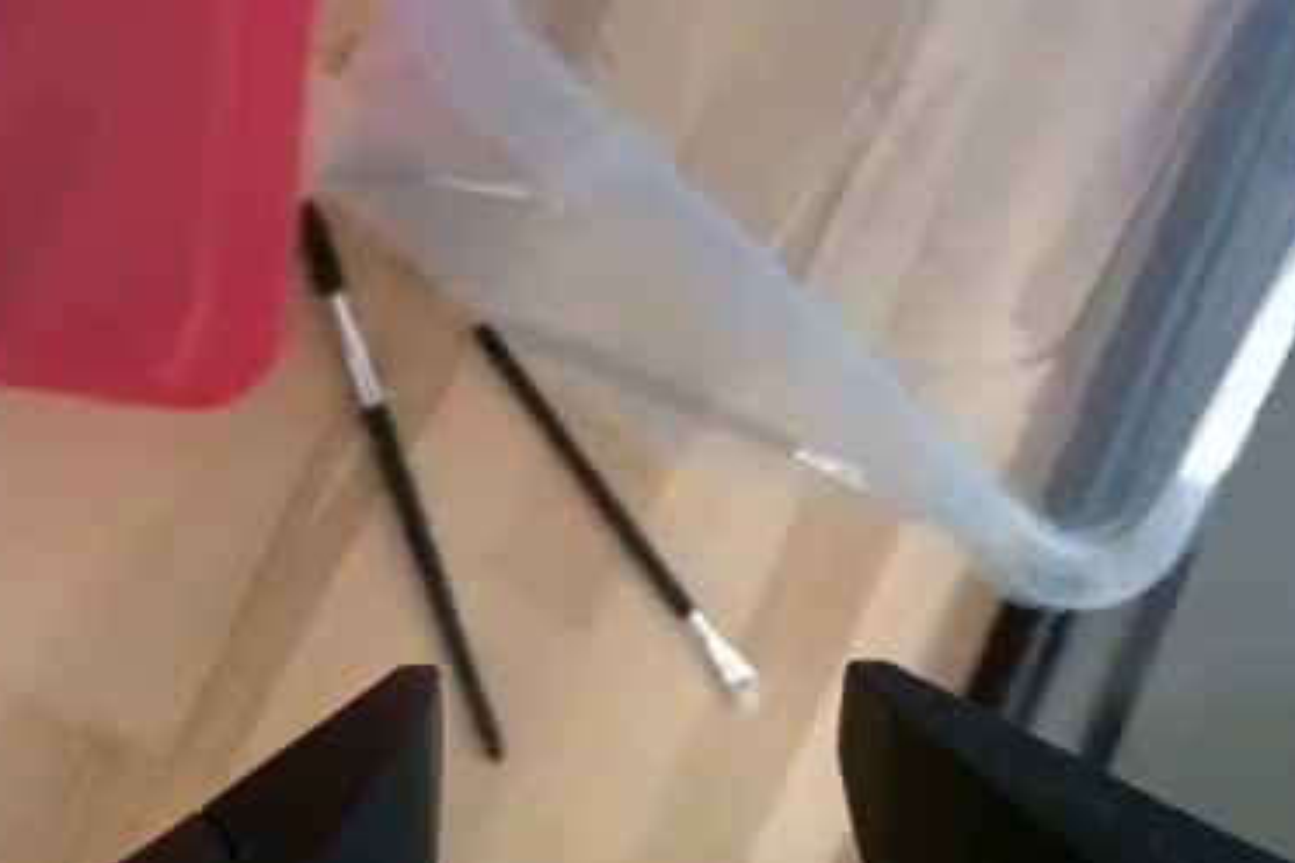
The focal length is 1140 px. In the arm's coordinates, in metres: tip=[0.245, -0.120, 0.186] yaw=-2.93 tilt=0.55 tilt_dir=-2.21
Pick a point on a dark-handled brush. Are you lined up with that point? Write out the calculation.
Dark-handled brush: pixel (322, 259)
Going straight down, the gripper lands at: (276, 595)
Error right in the picture ≈ 0.010 m
Error up in the picture ≈ 0.086 m
Picture right, in the arm's axes = (cos(yaw), sin(yaw)) = (cos(-2.93), sin(-2.93)) = (-0.978, -0.210)
Picture up, in the arm's axes = (-sin(yaw), cos(yaw)) = (0.210, -0.978)
Move = error right × picture right + error up × picture up = 0.010 × (-0.978, -0.210) + 0.086 × (0.210, -0.978) = (0.008, -0.086) m
Target = tip + move = (0.245, -0.120) + (0.008, -0.086) = (0.253, -0.206) m
Distance to move = √(0.008² + (-0.086)²) = 0.086 m
Lined up (within 0.02 m)? 0.086 ≥ 0.02, so no
